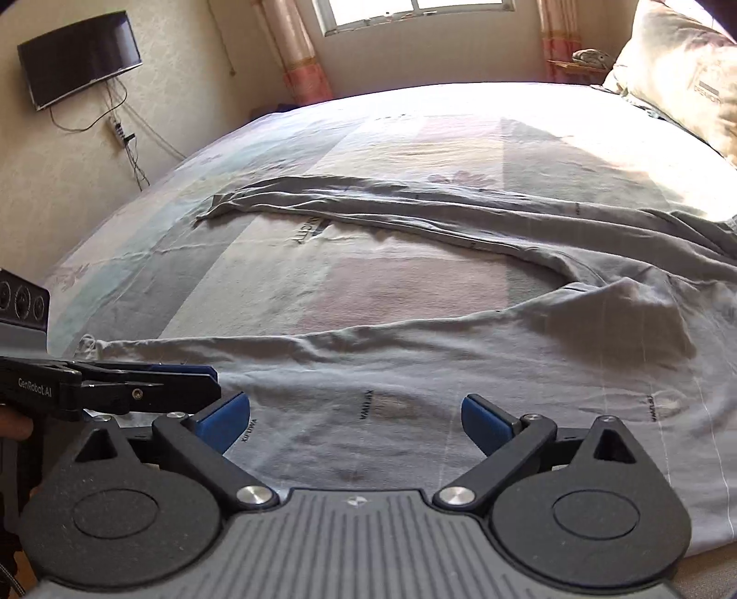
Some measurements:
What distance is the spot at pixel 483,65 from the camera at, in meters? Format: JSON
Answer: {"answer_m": 1.756}
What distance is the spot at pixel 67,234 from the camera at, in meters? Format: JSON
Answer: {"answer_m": 1.190}
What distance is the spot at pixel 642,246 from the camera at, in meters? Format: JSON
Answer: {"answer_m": 0.227}
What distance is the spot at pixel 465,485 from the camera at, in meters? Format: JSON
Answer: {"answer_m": 0.060}
